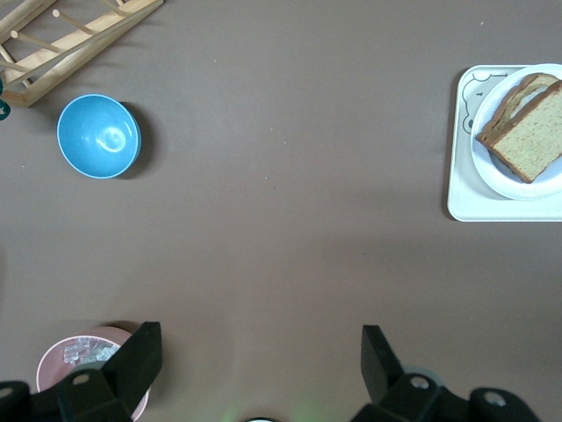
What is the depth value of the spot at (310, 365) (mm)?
That's 680 mm.
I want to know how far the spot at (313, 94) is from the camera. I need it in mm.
Roughly 586 mm.
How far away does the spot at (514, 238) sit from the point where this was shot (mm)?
Roughly 629 mm from the viewpoint.
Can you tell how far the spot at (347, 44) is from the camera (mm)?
That's 570 mm.
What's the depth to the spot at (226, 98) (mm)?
The depth is 589 mm.
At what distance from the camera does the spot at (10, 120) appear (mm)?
Its depth is about 601 mm.
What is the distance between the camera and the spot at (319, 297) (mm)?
Close to 654 mm.
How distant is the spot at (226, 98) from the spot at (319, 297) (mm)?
About 402 mm, straight-line.
